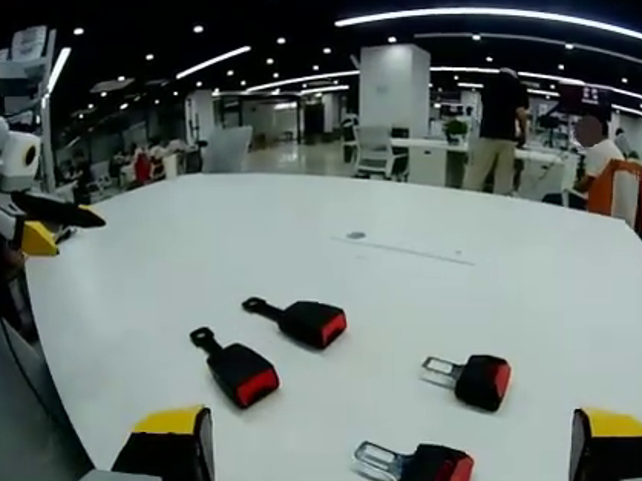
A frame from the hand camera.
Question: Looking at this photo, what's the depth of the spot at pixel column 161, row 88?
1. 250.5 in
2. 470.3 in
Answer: 1

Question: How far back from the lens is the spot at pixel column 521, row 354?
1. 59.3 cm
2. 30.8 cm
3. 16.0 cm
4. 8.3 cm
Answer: 2

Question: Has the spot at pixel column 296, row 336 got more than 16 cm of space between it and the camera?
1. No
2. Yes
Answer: 2

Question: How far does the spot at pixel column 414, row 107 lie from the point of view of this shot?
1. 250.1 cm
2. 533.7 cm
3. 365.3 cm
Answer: 2

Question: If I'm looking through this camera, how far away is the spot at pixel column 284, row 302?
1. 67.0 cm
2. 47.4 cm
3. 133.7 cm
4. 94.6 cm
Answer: 2

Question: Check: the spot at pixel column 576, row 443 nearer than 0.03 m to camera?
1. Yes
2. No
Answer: 2

